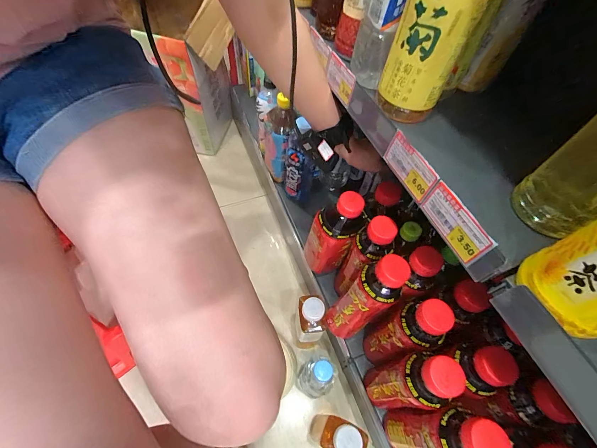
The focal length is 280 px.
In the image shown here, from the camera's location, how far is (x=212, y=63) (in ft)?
2.319

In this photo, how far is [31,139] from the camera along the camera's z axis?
230 mm

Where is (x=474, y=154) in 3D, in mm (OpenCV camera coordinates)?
(194, -77, 312)

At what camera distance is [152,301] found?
203 millimetres

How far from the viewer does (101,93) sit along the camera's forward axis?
242mm

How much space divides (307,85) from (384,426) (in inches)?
20.23

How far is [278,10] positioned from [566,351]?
38.6cm

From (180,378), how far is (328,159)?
1.150ft

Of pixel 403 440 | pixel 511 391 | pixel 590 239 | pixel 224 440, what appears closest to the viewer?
pixel 590 239

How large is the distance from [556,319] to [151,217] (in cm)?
29.9

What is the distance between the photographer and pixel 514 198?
270 millimetres

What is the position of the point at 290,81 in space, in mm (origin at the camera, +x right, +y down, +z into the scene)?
(-10, -183, 366)

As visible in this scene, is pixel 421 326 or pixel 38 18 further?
pixel 421 326

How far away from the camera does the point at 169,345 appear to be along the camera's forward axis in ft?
0.647

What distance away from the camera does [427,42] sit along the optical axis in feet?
0.861

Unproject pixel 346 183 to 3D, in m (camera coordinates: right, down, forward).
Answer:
(0.126, -0.106, 0.747)

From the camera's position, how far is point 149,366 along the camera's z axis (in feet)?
0.656

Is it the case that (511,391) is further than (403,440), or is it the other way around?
(403,440)

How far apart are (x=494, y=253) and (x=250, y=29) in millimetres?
325

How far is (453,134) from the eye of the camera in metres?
0.338

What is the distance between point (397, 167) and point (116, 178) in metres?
0.266

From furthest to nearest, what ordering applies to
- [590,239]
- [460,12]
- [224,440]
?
[460,12] > [224,440] > [590,239]
